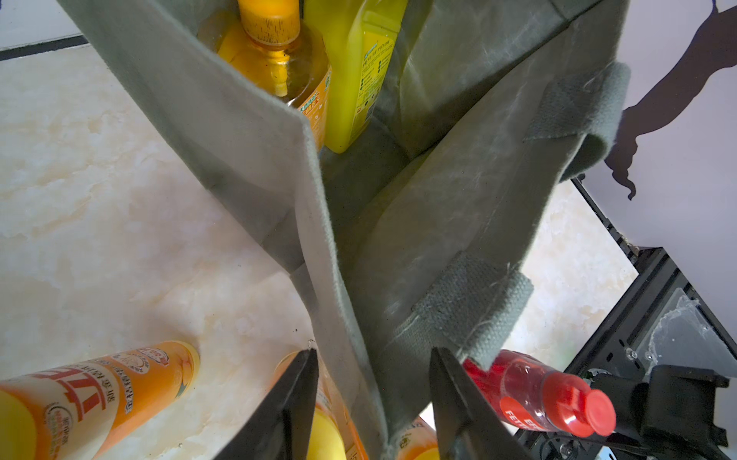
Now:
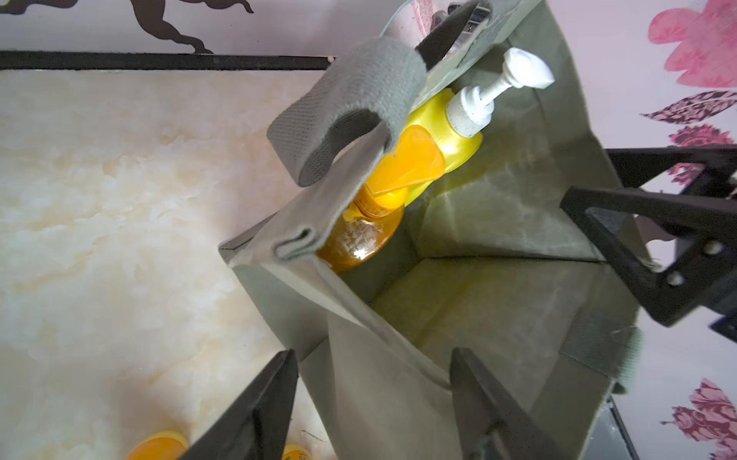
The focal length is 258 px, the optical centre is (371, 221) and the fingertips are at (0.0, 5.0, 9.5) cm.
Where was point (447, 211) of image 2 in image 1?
[415, 80]
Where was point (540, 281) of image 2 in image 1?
[505, 89]
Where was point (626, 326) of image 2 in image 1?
[601, 68]
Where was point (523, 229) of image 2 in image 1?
[481, 42]
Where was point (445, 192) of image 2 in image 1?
[408, 59]
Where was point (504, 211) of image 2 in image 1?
[461, 35]
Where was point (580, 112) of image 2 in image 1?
out of view
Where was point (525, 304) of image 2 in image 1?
[488, 118]
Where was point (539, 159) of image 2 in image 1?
out of view
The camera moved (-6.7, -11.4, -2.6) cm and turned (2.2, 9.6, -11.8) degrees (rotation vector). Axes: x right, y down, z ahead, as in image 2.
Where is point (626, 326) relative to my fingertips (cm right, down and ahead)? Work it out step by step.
In image 1: (601, 68)
Lens distortion: small
With the camera's turn undone = (601, 68) rotated by (-2.2, -9.6, 11.8) degrees = (551, 138)
Disparity in y = 138 - 326 = -188 px
Pixels from centre = 138 - 221 = -83 px
Depth = (focal length × move down - pixels from centre × move ahead) / disparity = (258 × (-11.4) - (-83) × (-2.6)) / (-188) = (-2941.2 - 215.8) / (-188) = -3157 / (-188) = 16.8 cm
Right of the camera ≈ 16.7 cm
Down from the camera ≈ 6.5 cm
From the fingertips = (right, down, depth) - fingertips = (16.7, 6.5, 16.8) - (0.0, 5.0, 9.5) = (16.7, 1.5, 7.3) cm
Between the fingers? no
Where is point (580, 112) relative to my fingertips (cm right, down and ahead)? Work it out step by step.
In image 1: out of view, so can't triangulate
Estimated depth ≈ 18.3 cm
Right of the camera ≈ 14.9 cm
Down from the camera ≈ -7.2 cm
From the fingertips = (right, down, depth) - fingertips = (14.9, -7.2, 18.3) - (0.0, 5.0, 9.5) = (14.9, -12.2, 8.8) cm
Between the fingers? no
